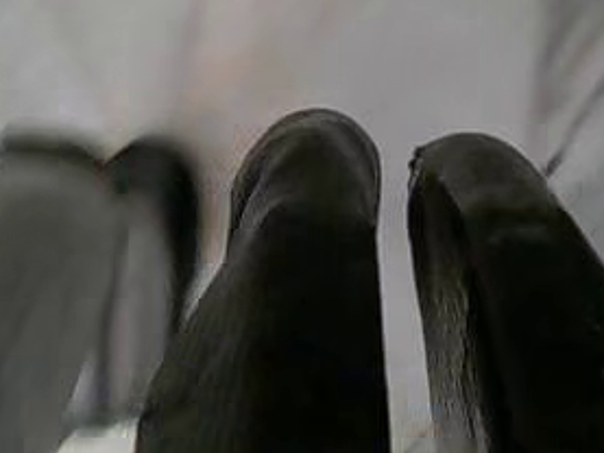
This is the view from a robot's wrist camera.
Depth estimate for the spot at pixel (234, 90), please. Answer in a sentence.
The camera is 62.1 cm from the spot at pixel (234, 90).

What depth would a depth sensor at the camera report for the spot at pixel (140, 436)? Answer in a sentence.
That's 6.6 cm.

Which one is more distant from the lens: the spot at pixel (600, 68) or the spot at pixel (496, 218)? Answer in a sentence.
The spot at pixel (600, 68) is the more distant one.

